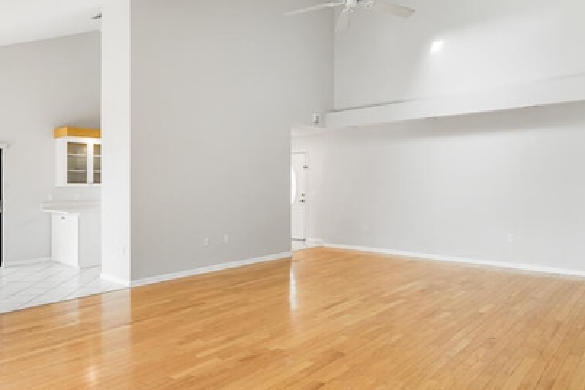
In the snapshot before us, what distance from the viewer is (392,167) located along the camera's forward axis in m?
8.10

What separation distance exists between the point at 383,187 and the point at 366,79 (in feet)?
6.39

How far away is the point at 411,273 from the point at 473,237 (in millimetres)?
1475

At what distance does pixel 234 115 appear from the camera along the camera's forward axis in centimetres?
654

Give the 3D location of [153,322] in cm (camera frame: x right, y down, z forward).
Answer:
(-128, 117, 399)

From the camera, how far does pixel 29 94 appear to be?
6687mm

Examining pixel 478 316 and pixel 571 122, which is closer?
pixel 478 316

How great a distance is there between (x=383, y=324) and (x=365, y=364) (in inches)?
38.7

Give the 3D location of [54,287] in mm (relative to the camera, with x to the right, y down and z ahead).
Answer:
(-2920, 1139, 5196)

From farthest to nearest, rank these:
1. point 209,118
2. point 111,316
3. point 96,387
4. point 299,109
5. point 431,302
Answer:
1. point 299,109
2. point 209,118
3. point 431,302
4. point 111,316
5. point 96,387

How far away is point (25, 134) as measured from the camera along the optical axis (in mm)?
6673

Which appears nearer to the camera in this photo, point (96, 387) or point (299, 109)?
point (96, 387)

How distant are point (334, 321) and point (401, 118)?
420 centimetres

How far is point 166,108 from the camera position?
5.61 meters

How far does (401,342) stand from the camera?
370 cm

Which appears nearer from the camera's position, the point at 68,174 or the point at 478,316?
the point at 478,316

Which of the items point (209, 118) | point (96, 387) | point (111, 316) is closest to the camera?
point (96, 387)

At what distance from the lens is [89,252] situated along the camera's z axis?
645 cm

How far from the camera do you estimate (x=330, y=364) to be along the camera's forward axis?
10.5 feet

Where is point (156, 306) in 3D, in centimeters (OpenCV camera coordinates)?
(-141, 115, 449)

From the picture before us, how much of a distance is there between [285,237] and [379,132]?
8.52 feet

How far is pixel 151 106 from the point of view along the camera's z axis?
5.45 m

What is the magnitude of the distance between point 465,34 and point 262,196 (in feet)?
12.7
